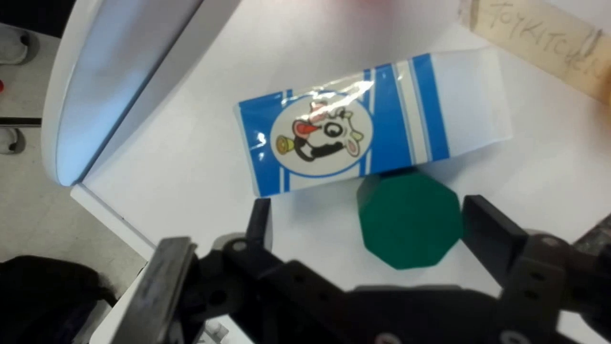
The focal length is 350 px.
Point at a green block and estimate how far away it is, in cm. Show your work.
Position in the image: (410, 216)
Opposite edges: (360, 226), (460, 212)
Size in the image = sqrt((460 - 360)**2 + (226 - 212)**2) = 101 px
Physical size ~ 3.8 cm
Depth = focal length * physical size / size in the image = 350 * 3.8 / 101 = 13.2 cm
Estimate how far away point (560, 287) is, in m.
0.087
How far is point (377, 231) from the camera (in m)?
0.137
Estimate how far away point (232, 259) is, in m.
0.108
